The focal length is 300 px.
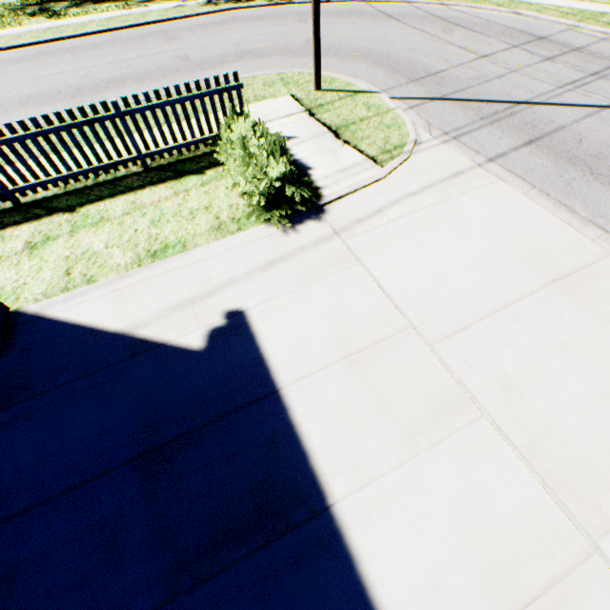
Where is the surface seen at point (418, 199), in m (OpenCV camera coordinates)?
(2.00, -1.85, 5.36)

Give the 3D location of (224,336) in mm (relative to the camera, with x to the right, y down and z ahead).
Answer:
(-1055, 418, 3994)

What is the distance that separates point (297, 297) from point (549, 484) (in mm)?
3322

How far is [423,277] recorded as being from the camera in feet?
14.3

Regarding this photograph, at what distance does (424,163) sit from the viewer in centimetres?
603

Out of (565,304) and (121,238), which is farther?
(121,238)

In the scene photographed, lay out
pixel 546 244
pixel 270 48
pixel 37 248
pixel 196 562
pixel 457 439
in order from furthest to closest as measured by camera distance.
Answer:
pixel 270 48, pixel 37 248, pixel 546 244, pixel 457 439, pixel 196 562

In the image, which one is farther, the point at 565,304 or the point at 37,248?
the point at 37,248

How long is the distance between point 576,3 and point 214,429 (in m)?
19.5

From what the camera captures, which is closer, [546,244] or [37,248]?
[546,244]

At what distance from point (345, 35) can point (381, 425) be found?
45.2ft

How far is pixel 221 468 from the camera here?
3.09 meters

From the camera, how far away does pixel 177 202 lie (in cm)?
578

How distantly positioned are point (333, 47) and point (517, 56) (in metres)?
5.77

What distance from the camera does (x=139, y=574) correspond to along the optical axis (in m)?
2.64

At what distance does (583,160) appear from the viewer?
19.2 feet

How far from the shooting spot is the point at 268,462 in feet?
10.2

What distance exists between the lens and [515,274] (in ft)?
14.0

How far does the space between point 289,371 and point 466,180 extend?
4.85m

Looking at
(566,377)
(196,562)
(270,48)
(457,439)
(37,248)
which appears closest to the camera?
(196,562)

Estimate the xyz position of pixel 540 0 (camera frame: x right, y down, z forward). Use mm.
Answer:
(9608, -12402, 12422)

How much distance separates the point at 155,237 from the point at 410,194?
14.8 feet

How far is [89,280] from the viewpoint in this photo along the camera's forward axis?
471cm
